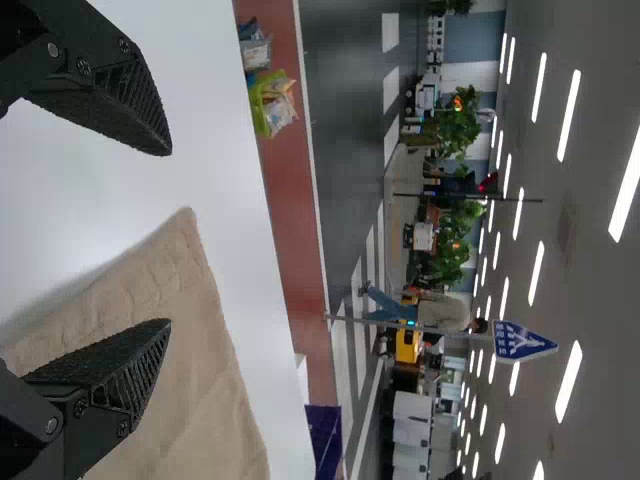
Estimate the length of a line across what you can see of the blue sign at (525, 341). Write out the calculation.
True span ~ 47.8 cm
Endpoints: (494, 341), (554, 341)
Span in pixels = 554 - 494 = 60 px
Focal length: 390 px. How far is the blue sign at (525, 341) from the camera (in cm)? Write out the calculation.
Depth = focal length * true span / span in pixels = 390 * 47.8 / 60 = 310.7 cm
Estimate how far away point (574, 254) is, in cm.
504.9
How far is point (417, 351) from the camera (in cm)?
768.1
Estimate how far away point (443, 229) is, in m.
11.679
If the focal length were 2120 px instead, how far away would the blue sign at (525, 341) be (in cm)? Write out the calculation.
Depth = focal length * true span / span in pixels = 2120 * 47.8 / 60 = 1688.9 cm
